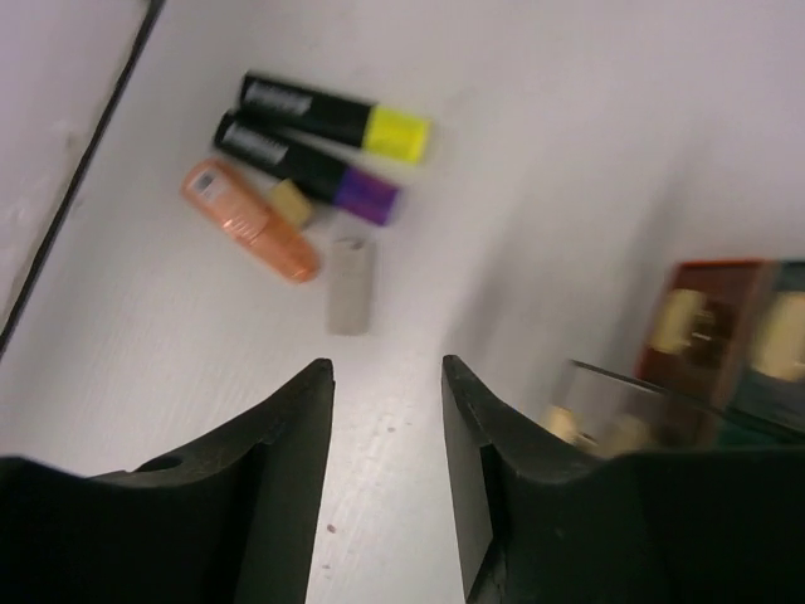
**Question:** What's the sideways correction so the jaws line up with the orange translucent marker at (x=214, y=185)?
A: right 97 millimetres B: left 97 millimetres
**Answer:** B

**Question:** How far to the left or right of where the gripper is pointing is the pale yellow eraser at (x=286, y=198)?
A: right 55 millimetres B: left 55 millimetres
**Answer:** B

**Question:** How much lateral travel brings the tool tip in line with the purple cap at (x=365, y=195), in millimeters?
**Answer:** left 16 millimetres

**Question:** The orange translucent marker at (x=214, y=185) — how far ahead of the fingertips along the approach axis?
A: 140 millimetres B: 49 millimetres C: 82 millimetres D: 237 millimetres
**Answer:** A

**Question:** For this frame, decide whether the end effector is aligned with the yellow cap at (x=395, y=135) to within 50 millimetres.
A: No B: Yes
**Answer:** B

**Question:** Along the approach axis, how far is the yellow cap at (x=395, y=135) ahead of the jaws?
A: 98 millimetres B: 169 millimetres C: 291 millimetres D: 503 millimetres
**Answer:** B

